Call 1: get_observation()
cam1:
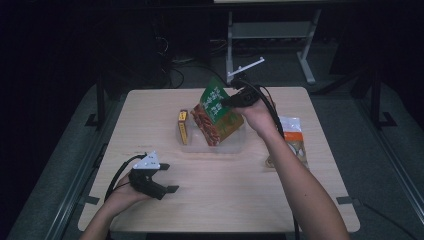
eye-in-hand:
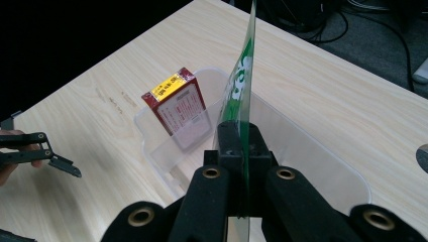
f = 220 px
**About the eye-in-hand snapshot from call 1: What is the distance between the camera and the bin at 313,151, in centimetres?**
22.8 cm

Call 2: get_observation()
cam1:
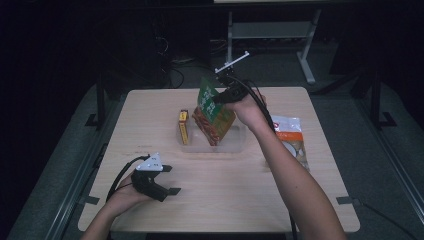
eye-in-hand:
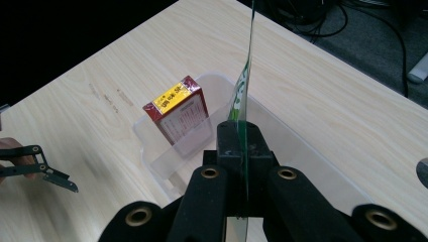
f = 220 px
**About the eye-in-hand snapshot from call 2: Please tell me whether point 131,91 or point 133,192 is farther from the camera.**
point 131,91

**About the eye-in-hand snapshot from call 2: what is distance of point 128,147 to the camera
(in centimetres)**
34.0 cm

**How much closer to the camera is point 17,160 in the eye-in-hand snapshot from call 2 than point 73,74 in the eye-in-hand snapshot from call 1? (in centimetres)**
36.2 cm

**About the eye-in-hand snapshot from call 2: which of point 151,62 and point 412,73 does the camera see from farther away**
point 412,73

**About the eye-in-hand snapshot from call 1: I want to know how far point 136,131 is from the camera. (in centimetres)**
36.5 cm

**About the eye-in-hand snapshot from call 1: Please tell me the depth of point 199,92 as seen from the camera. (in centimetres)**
25.6 cm

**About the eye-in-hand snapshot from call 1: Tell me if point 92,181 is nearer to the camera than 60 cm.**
yep

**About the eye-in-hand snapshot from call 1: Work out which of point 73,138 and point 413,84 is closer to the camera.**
point 73,138

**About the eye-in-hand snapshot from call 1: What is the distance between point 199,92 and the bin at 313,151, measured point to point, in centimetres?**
14.0 cm

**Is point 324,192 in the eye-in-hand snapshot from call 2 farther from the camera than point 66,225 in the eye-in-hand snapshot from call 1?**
nope

